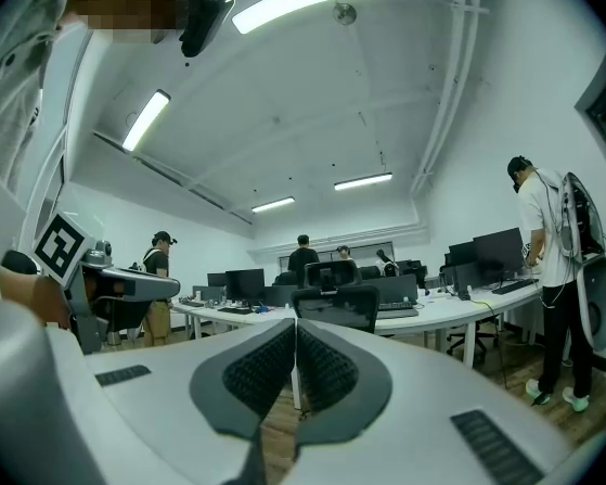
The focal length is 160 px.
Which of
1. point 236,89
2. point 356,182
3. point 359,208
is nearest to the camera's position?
point 236,89

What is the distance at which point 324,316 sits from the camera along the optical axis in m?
0.936

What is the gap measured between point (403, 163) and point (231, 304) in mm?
4520

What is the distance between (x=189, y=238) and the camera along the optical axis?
353.0cm

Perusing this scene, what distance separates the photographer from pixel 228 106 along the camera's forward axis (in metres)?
1.886

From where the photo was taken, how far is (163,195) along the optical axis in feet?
9.863

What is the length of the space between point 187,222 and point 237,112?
2.884 m

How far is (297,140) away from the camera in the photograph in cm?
276.1

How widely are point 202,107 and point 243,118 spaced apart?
678mm

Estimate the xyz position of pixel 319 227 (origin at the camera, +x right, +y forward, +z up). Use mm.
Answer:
(481, 4790, 446)

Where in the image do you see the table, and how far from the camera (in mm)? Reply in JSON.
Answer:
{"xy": [440, 313], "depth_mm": 851}

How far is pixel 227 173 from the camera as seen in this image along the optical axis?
343.8 cm

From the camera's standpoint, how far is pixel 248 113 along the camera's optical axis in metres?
2.072

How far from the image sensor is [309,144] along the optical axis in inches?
113.58

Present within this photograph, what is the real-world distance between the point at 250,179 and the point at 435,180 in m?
4.249

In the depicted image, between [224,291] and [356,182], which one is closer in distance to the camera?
[224,291]

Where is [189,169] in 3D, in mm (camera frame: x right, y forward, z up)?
(-2636, 3105, 1682)

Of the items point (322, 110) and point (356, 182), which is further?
point (356, 182)
